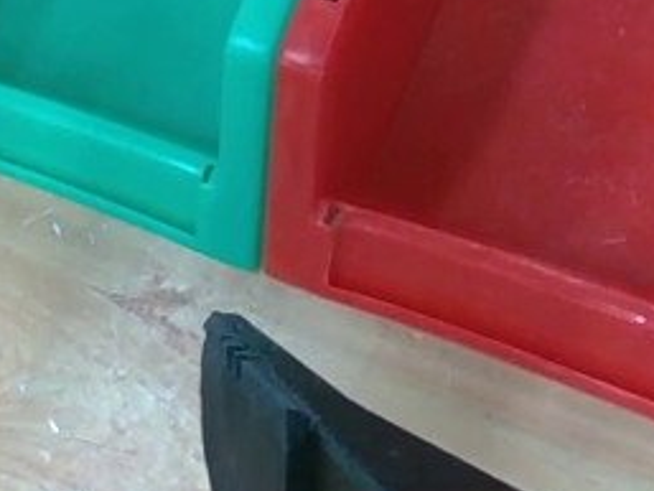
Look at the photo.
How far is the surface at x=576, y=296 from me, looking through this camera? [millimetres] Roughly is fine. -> 233 mm.
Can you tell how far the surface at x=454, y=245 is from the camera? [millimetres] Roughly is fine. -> 239 mm.
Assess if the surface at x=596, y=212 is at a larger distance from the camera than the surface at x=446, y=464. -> Yes.
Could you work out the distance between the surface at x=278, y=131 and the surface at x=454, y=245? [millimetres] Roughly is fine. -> 43 mm.
